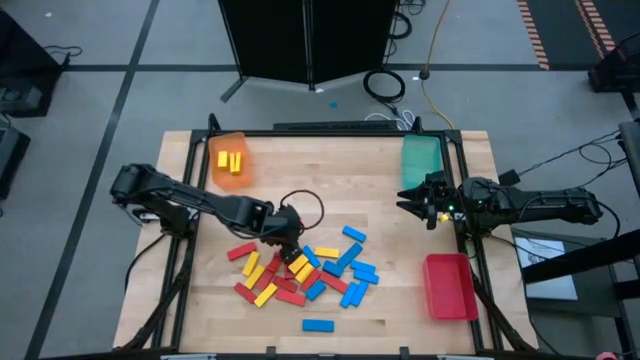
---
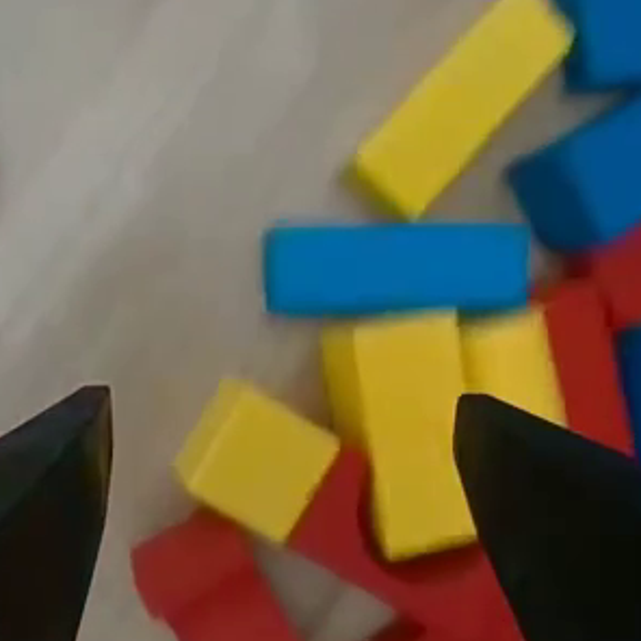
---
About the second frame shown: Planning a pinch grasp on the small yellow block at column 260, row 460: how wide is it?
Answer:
About 3.4 cm.
